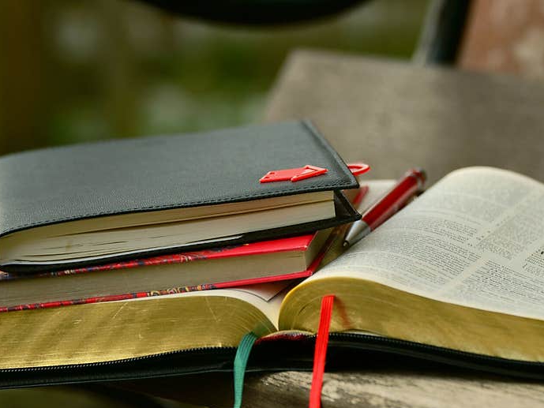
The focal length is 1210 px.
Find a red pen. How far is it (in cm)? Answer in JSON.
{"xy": [387, 206], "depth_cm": 44.1}
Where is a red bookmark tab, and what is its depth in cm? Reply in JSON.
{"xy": [318, 371], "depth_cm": 35.8}
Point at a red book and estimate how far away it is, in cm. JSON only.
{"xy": [136, 277], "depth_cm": 38.2}
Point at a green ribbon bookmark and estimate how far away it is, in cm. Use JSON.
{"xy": [238, 372], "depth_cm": 36.4}
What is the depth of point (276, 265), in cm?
38.1
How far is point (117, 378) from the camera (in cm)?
36.9
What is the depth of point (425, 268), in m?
0.37
